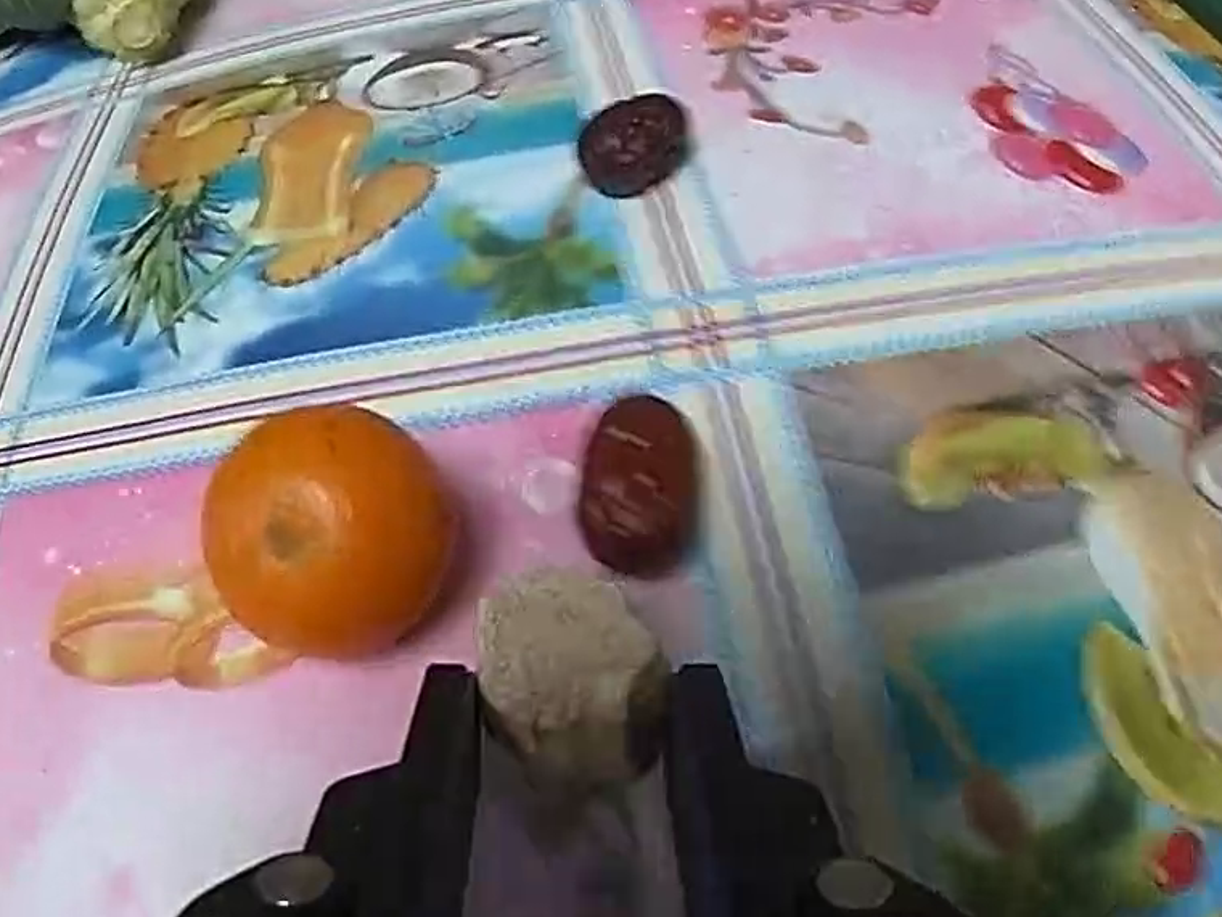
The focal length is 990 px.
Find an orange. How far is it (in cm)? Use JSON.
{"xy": [327, 528], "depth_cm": 11.8}
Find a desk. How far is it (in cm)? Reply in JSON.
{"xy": [1058, 63], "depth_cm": 21.5}
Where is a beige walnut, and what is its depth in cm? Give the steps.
Position in the image: (573, 660)
Opposite edges: (531, 570), (617, 786)
Apparent size = √((617 − 531)² + (786 − 570)²) = 232 px
Actual size ≈ 2.9 cm
Depth = focal length × actual size / apparent size = 990 × 2.9 / 232 = 12.4 cm
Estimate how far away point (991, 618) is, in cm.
12.9
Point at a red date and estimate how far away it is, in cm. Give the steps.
Position in the image: (637, 485)
Opposite edges: (578, 481), (702, 492)
Apparent size = √((702 − 578)² + (492 − 481)²) = 124 px
Actual size ≈ 1.7 cm
Depth = focal length × actual size / apparent size = 990 × 1.7 / 124 = 13.6 cm
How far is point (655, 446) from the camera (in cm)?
13.7
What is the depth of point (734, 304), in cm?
17.1
